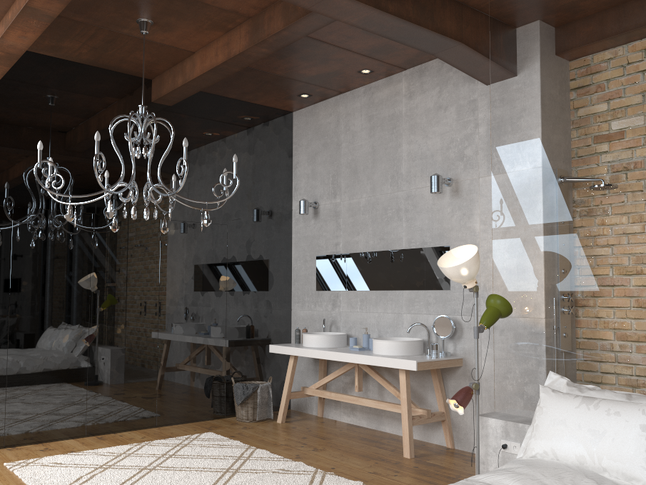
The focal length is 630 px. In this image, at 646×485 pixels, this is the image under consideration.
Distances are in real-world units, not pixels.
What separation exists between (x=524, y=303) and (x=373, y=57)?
2692 mm

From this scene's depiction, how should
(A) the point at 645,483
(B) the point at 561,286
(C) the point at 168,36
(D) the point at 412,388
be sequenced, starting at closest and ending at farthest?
(A) the point at 645,483
(B) the point at 561,286
(C) the point at 168,36
(D) the point at 412,388

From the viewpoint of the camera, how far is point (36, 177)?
4350 millimetres

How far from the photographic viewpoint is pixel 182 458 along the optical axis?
4852 mm

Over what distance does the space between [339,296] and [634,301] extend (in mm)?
3361

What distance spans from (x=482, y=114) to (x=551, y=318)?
6.56ft

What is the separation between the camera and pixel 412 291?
18.7ft

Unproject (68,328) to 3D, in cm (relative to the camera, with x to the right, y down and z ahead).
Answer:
(-224, 76, 558)

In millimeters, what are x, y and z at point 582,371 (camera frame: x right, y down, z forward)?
(1543, 767, 3730)

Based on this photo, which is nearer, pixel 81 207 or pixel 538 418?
pixel 538 418

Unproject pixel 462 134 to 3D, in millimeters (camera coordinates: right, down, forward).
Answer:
(1177, -910, 5352)

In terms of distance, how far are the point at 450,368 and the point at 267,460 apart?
5.55 feet

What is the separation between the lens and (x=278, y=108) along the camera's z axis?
717 centimetres

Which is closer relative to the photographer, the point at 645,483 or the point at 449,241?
the point at 645,483

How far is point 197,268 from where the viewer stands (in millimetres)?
6409

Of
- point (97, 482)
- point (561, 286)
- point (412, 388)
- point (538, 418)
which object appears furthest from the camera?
point (412, 388)

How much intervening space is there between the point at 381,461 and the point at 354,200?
263 centimetres

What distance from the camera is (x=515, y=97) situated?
4218mm

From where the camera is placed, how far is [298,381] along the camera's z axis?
6930mm

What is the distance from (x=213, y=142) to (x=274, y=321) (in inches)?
79.8

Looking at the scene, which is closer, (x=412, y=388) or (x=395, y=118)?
(x=412, y=388)

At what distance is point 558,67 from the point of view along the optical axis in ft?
13.0

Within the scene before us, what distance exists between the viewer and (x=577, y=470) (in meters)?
2.97
